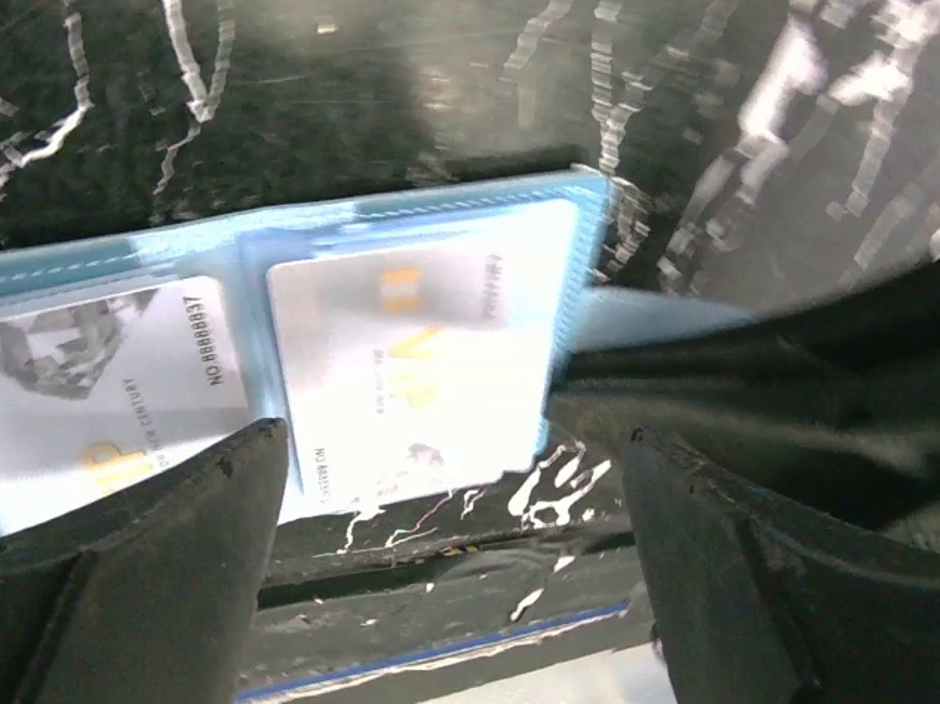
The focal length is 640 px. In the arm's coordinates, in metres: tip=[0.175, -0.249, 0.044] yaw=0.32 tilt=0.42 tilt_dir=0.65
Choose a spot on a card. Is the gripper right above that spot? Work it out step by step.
Card: at (73, 396)
Where the gripper would land: (421, 383)
Gap right in the image ≈ -0.073 m
Gap up in the image ≈ 0.022 m (measured parallel to the ground, though from here the point appears below the landing spot)
Image right, in the arm's axes = (cos(yaw), sin(yaw)) = (cos(0.32), sin(0.32)) = (0.949, 0.315)
Image up, in the arm's axes = (-sin(yaw), cos(yaw)) = (-0.315, 0.949)
Move = gap right × image right + gap up × image up = -0.073 × (0.949, 0.315) + 0.022 × (-0.315, 0.949) = (-0.076, -0.002) m
Target = tip + move = (0.175, -0.249) + (-0.076, -0.002) = (0.099, -0.251) m
Distance to move = √((-0.076)² + (-0.002)²) = 0.076 m
Lined up (within 0.02 m)? 0.076 ≥ 0.02, so no
